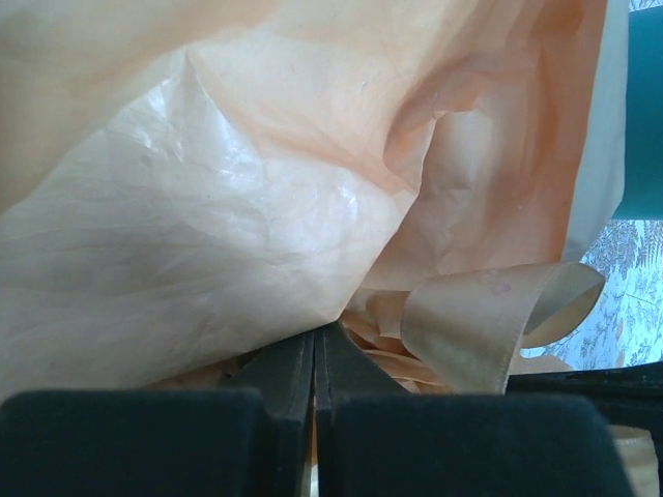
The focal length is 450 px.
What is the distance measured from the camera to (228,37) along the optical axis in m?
0.08

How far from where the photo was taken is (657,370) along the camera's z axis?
13.2 centimetres

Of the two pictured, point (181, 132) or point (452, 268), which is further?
point (452, 268)

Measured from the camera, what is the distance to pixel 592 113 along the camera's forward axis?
0.358 ft

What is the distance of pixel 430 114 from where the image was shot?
11.2 centimetres

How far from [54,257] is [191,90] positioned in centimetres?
3.5

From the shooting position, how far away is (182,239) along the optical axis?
79 mm

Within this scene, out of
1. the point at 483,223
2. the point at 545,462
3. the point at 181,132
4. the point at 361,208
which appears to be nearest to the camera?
the point at 545,462

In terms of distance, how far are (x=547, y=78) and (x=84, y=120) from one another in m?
0.11

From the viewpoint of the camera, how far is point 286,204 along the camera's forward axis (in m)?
0.09

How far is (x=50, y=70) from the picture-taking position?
0.225 ft

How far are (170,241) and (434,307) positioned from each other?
69 millimetres

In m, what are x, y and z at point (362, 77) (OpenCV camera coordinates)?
(0.007, -0.038, 0.099)

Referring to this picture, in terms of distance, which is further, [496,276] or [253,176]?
[496,276]

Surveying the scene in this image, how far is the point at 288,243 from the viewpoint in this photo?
0.295ft

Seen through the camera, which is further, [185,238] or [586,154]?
[586,154]

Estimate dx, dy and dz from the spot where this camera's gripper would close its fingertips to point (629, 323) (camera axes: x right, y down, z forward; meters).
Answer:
(0.308, 0.056, 0.304)

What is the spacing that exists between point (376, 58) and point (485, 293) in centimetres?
6.0

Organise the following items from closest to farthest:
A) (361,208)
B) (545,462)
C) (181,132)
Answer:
(545,462) < (181,132) < (361,208)

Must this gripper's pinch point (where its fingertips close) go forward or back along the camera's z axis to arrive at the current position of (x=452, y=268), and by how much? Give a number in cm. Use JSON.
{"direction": "back", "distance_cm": 2.3}

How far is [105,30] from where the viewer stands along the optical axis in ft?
0.23

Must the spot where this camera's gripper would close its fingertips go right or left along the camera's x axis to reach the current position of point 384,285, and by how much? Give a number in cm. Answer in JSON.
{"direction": "right", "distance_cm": 2.0}

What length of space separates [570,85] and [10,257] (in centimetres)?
12.4

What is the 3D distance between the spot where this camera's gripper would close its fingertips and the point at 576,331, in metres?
0.28

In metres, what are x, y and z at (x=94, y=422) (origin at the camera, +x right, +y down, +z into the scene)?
(-0.017, 0.013, 0.031)

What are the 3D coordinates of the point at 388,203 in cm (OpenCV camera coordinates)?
(1.3, -1.1, 10.5)

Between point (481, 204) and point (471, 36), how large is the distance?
42mm
